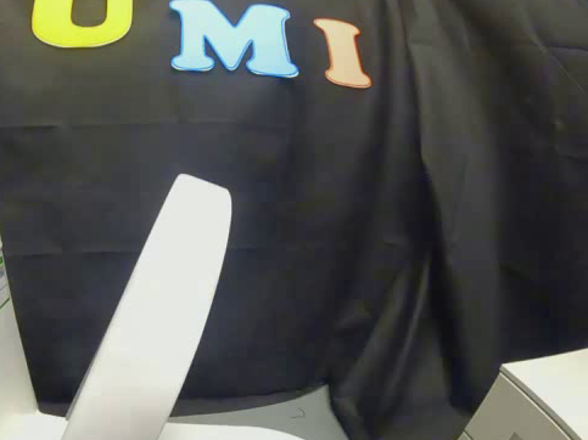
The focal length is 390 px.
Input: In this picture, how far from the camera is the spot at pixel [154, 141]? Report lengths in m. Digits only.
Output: 1.048
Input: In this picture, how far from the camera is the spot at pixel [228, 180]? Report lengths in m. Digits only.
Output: 1.150
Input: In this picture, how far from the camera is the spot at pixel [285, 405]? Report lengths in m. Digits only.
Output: 1.326
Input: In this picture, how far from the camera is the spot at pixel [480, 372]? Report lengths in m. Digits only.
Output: 0.950
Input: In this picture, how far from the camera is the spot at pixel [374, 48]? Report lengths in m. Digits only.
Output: 1.268
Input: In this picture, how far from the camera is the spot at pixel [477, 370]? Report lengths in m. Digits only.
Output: 0.958
